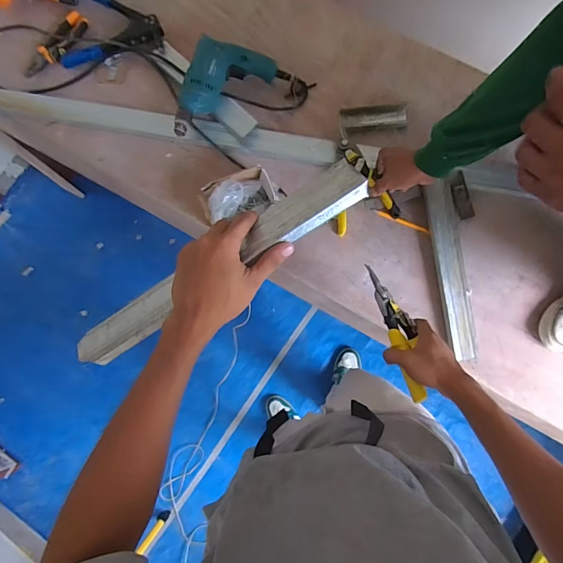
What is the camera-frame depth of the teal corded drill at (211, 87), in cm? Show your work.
Edge pixels: (174, 129), (277, 67)
True size across the line of sight ~ 25.5 cm
Size in pixels = sqrt((277 - 174)**2 + (129 - 67)**2) = 120 px
Focal length ~ 370 px
Distance from the camera = focal length * true size / size in pixels = 370 * 25.5 / 120 = 78.6 cm
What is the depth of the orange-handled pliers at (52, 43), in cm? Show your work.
Edge pixels: (83, 16), (26, 77)
True size across the line of sight ~ 19.7 cm
Size in pixels = sqrt((83 - 26)**2 + (77 - 16)**2) = 83 px
Distance from the camera = focal length * true size / size in pixels = 370 * 19.7 / 83 = 87.8 cm
